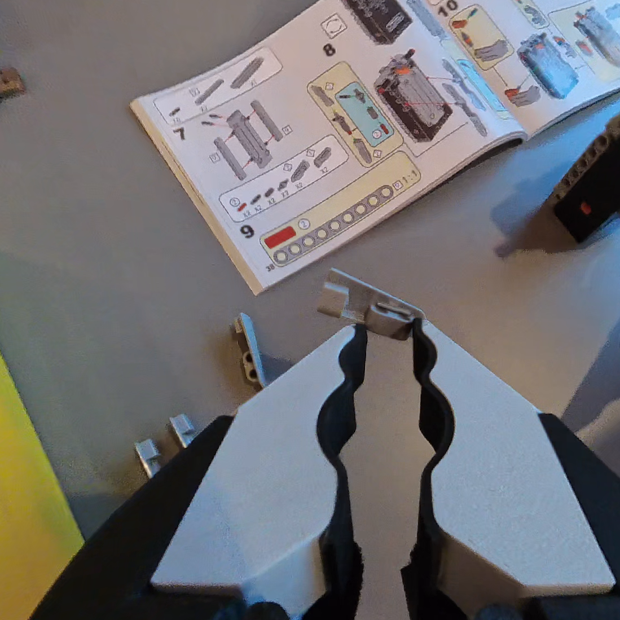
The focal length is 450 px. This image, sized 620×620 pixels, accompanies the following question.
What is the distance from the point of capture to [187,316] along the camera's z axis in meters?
0.236

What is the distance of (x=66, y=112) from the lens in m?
0.277

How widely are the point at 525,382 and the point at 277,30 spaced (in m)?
0.236

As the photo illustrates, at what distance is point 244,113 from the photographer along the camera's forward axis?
0.894 ft

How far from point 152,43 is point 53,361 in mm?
181

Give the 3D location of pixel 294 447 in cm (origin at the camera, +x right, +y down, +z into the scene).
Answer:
(-0.3, 2.7, 8.7)

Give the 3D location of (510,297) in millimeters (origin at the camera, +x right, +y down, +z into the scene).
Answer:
(109, -6, 232)

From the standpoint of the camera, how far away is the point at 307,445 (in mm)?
86

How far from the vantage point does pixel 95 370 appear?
0.751 feet

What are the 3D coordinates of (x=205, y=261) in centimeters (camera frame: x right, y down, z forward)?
(-4.9, -2.1, 24.6)

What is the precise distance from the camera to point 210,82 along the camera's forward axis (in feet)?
0.918

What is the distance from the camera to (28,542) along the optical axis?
16.1 cm

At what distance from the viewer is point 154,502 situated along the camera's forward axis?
79 millimetres

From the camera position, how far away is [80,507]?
20.8 centimetres
